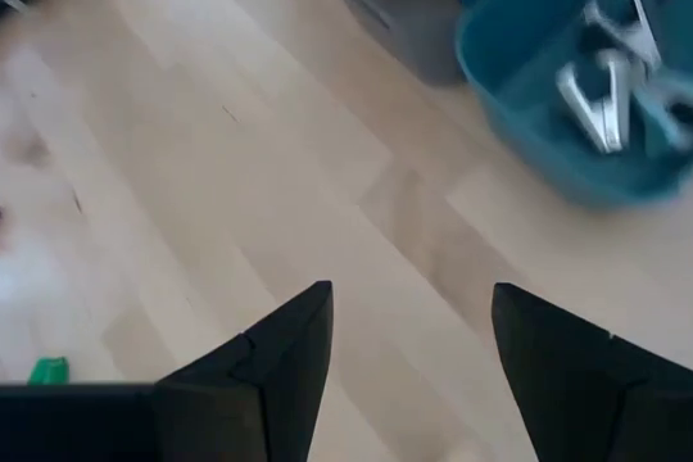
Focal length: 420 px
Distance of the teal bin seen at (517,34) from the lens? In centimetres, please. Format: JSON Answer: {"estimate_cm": 26.5}
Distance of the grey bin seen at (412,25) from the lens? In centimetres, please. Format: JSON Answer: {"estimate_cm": 25.5}
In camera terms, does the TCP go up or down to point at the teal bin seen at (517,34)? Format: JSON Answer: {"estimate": "up"}
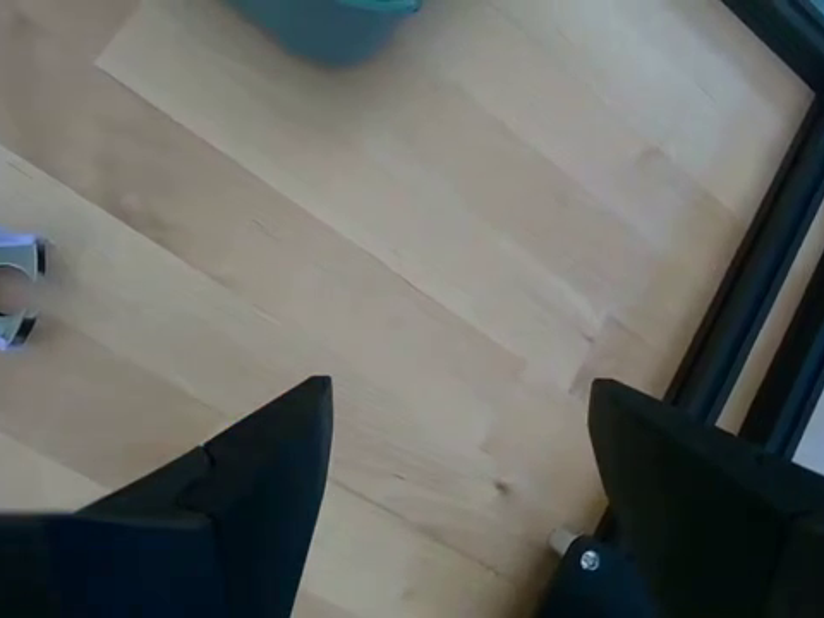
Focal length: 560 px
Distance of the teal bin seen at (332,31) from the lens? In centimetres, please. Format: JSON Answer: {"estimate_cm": 20.8}
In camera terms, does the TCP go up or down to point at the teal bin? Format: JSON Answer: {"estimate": "up"}
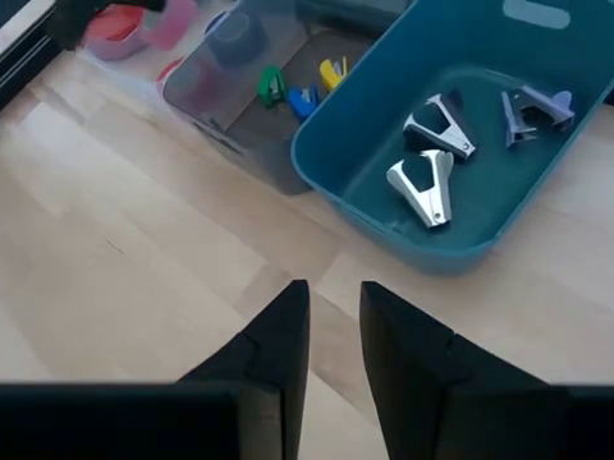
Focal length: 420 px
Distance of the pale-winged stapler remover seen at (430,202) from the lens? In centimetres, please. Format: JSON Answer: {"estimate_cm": 29.8}
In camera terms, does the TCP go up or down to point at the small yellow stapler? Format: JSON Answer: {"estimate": "up"}
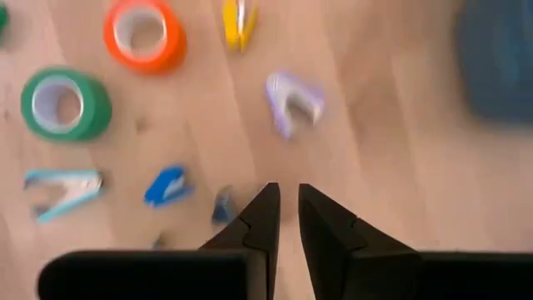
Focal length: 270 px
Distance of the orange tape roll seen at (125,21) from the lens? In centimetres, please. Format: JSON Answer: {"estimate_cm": 22.2}
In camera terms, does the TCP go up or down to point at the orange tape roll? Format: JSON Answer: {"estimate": "up"}
